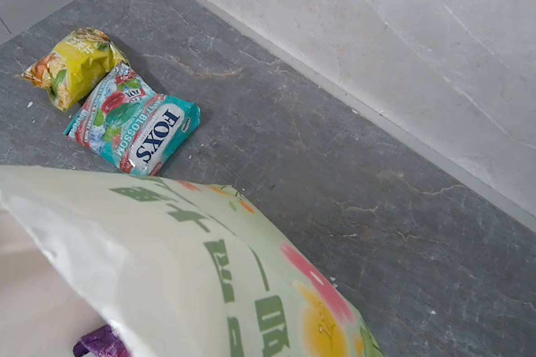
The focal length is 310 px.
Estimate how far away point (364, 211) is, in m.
0.378
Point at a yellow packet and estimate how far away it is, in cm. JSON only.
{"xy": [75, 66], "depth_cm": 41.7}
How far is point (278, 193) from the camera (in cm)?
39.1
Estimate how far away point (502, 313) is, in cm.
32.8
